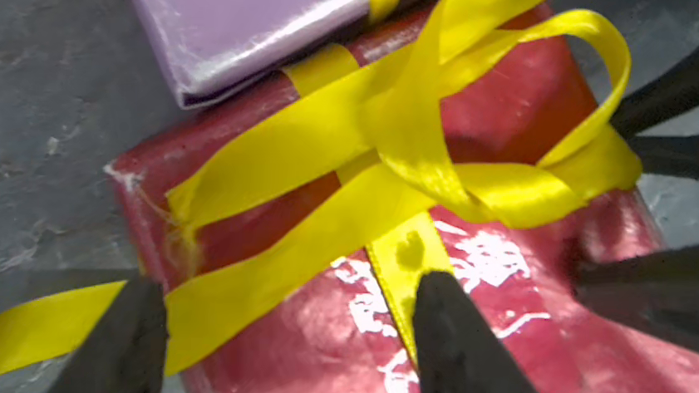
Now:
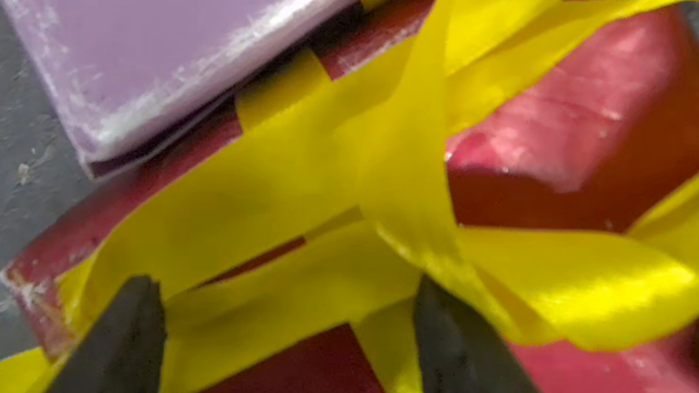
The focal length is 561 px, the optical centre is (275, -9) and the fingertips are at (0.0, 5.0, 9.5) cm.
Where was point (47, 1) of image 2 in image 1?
out of view
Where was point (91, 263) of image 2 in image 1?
[198, 158]
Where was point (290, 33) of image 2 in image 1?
[326, 25]
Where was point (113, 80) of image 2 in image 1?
[208, 38]
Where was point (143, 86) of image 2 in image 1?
[228, 45]
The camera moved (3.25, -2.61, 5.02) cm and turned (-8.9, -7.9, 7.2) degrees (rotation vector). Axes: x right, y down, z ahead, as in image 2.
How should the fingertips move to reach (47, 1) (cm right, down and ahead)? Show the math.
Match in image 1: out of view, so can't triangulate
Estimated depth ≈ 10.6 cm
Right of the camera = (x - centre x) * depth / focal length = (47 - 275) * 10.6 / 561 = -4.3 cm
Down from the camera = (y - centre y) * depth / focal length = (1 - (-9)) * 10.6 / 561 = 0.2 cm
From the fingertips = (right, down, depth) - fingertips = (-4.3, 0.2, 10.6) - (0.0, 5.0, 9.5) = (-4.3, -4.8, 1.1) cm
Between the fingers? no
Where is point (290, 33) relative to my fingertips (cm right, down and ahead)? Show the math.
Match in image 1: (326, 25)
Lens distortion: small
Corrected for the turn = (326, 25) rotated by (8.9, 7.9, -7.2) degrees = (404, -74)
Shift in x = 404 - 290 = 114 px
Pixels from centre = 404 - 275 = 129 px
Depth = (focal length * move right - pixels from centre * move ahead) / shift = (561 * 3.25 - 129 * 5.02) / 114 = (1823.25 - 647.58) / 114 = 1175.67 / 114 = 10.3 cm
Right of the camera = (x - centre x) * depth / focal length = (290 - 275) * 10.3 / 561 = 0.3 cm
Down from the camera = (y - centre y) * depth / focal length = (33 - (-9)) * 10.3 / 561 = 0.8 cm
From the fingertips = (right, down, depth) - fingertips = (0.3, 0.8, 10.3) - (0.0, 5.0, 9.5) = (0.3, -4.2, 0.8) cm
Between the fingers? no
